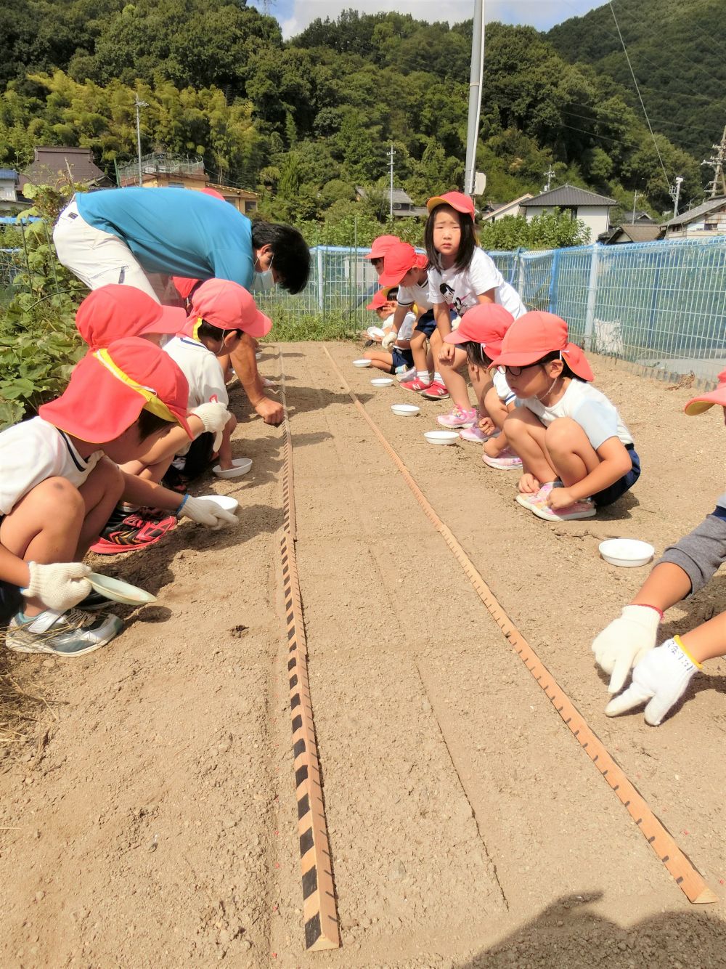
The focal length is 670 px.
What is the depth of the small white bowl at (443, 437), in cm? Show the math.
Edge pixels: (424, 437), (458, 437)
Physical size ≈ 22.9 cm
Apparent size = 458 − 424 = 34 px
Distance from the camera = focal length × physical size / apparent size = 670 × 22.9 / 34 = 451.3 cm
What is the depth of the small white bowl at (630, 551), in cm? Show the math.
Edge pixels: (598, 548), (654, 554)
Physical size ≈ 22.1 cm
Apparent size = √((654 − 598)² + (554 − 548)²) = 56 px
Distance from the camera = focal length × physical size / apparent size = 670 × 22.1 / 56 = 264.4 cm
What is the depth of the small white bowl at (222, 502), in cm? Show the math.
Edge pixels: (197, 497), (234, 512)
Physical size ≈ 19.0 cm
Apparent size = √((234 − 197)² + (512 − 497)²) = 40 px
Distance from the camera = focal length × physical size / apparent size = 670 × 19.0 / 40 = 318.2 cm
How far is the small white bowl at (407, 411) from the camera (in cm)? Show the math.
Edge pixels: (391, 410), (420, 410)
Physical size ≈ 23.0 cm
Apparent size = 420 − 391 = 29 px
Distance from the camera = focal length × physical size / apparent size = 670 × 23.0 / 29 = 531.4 cm
